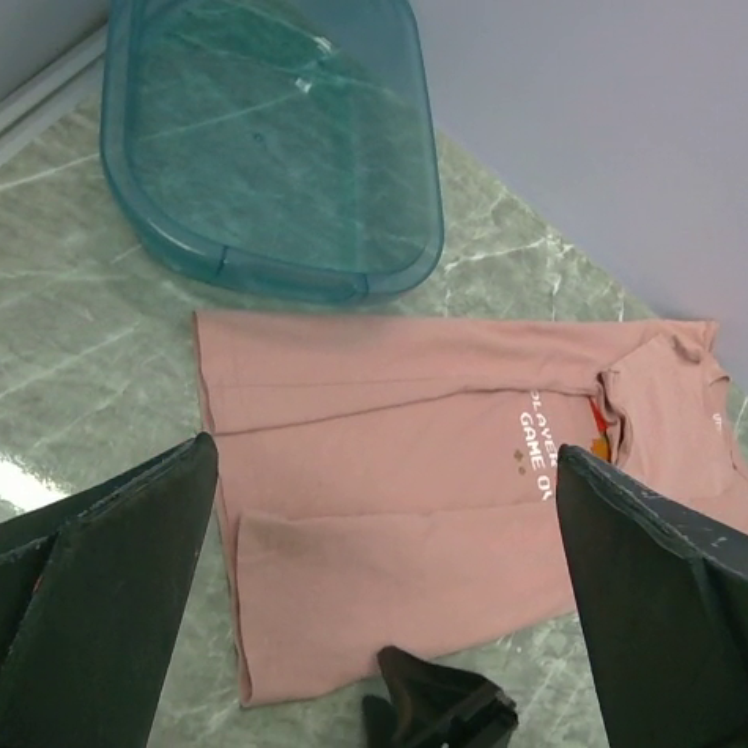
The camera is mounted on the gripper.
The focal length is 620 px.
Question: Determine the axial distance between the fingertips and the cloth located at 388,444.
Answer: That'd be 20 centimetres.

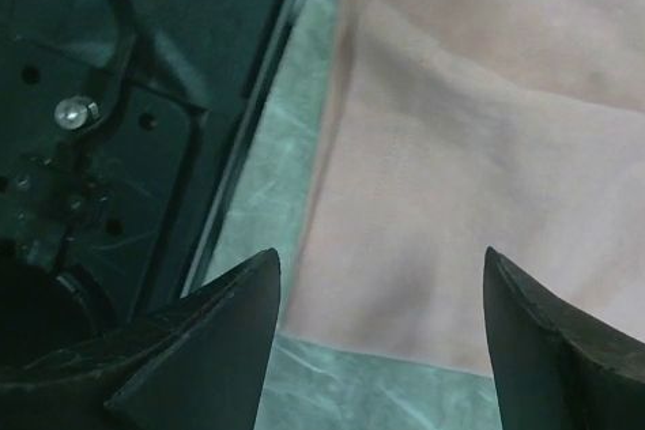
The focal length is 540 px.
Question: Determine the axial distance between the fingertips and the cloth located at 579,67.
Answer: That'd be 7 centimetres.

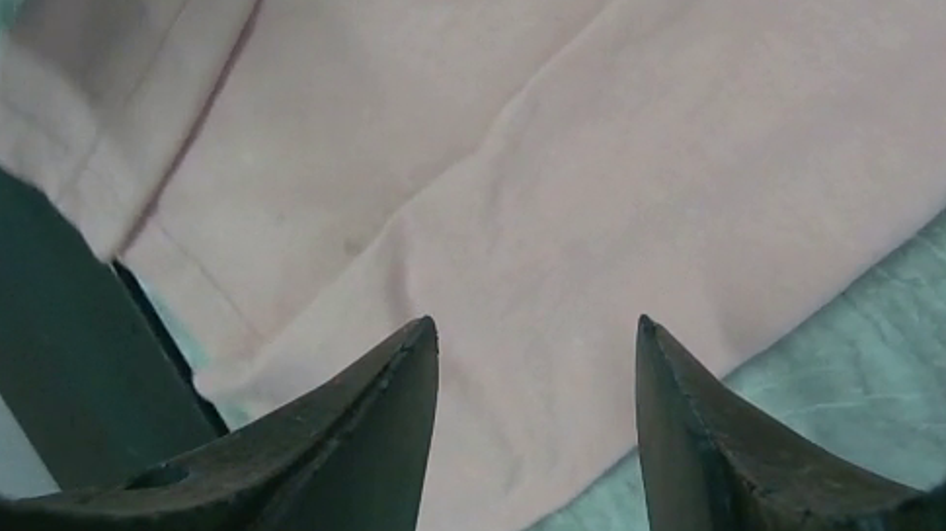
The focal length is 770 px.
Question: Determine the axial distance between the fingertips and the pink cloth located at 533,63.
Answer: That'd be 11 centimetres.

